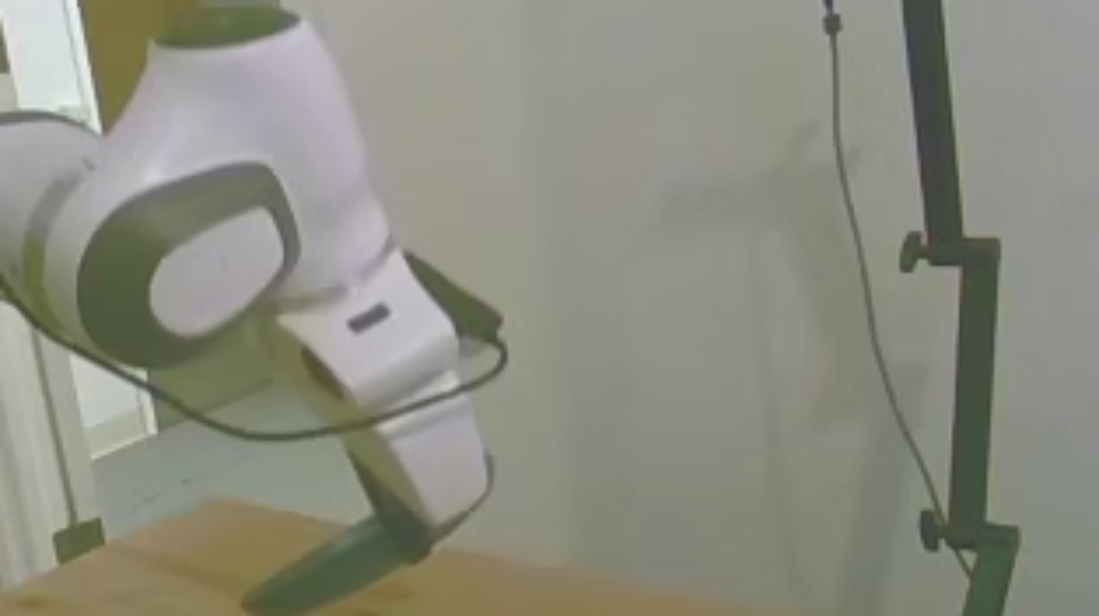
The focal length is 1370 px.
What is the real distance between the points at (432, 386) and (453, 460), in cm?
3.8
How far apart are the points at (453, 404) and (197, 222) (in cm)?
16.1
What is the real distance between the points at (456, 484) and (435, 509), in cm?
1.6
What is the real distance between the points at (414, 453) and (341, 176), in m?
0.14
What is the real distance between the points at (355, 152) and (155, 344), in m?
0.13
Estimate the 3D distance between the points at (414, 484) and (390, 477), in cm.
4.3
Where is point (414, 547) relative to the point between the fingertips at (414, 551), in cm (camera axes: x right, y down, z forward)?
0.0, -0.4, -1.4
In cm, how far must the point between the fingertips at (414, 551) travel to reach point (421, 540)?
1.7
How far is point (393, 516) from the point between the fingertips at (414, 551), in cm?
5.1
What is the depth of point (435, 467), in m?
0.67
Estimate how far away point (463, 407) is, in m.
0.67
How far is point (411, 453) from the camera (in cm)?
66.2
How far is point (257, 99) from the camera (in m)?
0.60
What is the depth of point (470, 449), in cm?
67.6
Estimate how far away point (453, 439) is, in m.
0.67
